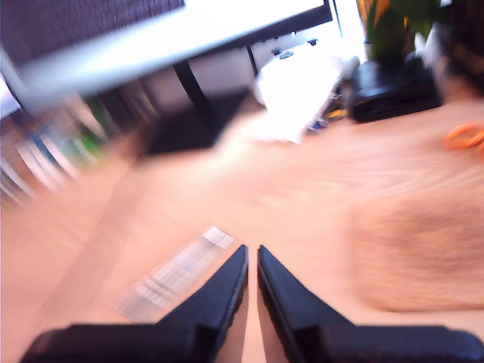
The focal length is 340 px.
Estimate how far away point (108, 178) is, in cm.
56.5
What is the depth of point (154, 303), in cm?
31.0
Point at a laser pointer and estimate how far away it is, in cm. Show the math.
Pixel: (180, 273)
Edges: (126, 317), (230, 237)
Size in pixels = sqrt((230 - 126)^2 + (317 - 237)^2) = 131 px
True size ≈ 11.7 cm
Depth = focal length * true size / size in pixels = 340 * 11.7 / 131 = 30.4 cm
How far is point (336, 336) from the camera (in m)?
0.055
